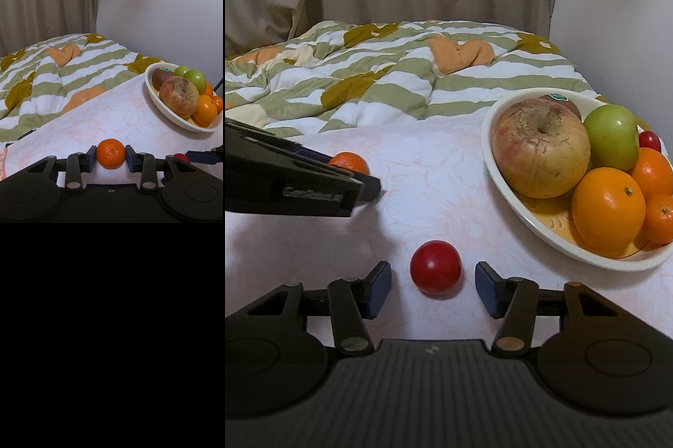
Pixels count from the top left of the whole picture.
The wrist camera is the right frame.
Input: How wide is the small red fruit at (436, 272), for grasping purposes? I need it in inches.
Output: 1.2 inches
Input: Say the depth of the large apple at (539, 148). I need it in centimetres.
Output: 15.2 centimetres
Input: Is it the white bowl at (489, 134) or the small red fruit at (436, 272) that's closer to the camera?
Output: the small red fruit
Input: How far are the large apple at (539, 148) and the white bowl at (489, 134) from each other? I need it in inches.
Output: 2.1 inches
